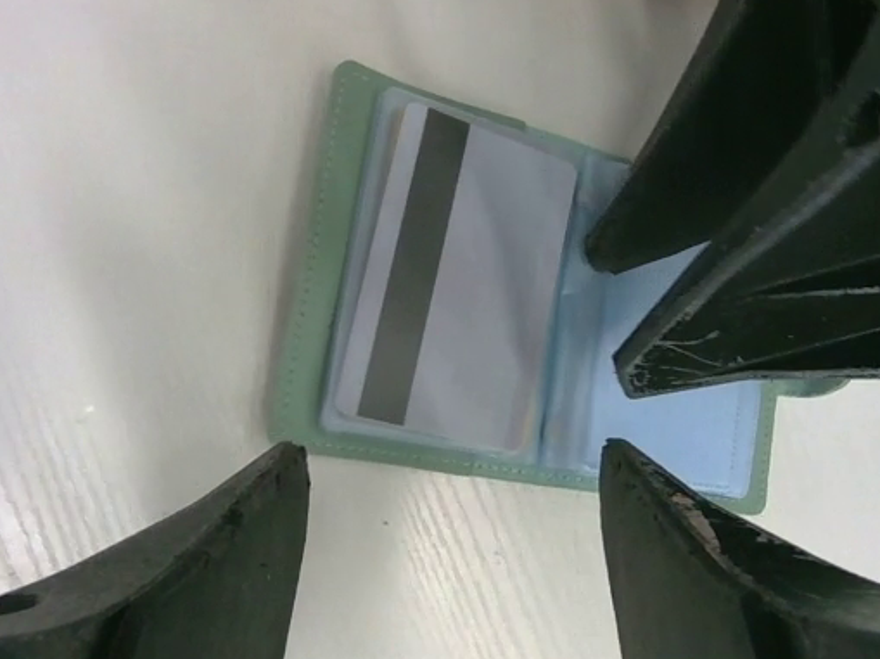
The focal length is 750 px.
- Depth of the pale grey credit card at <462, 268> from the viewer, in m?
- 0.206 m
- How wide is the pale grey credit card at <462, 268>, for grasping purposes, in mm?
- 55 mm
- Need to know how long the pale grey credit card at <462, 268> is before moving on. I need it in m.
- 0.088 m
